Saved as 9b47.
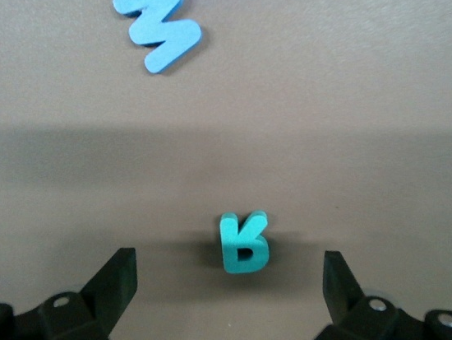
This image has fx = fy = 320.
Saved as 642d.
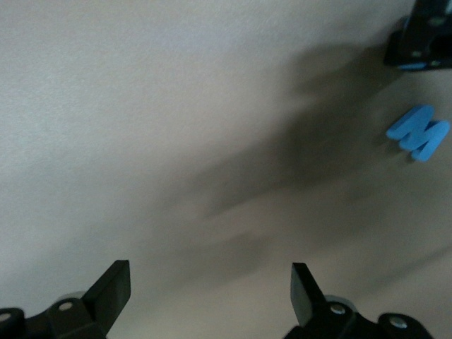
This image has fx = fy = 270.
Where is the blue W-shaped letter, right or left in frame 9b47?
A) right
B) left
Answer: B
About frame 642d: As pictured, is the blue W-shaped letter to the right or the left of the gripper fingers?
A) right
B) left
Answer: A
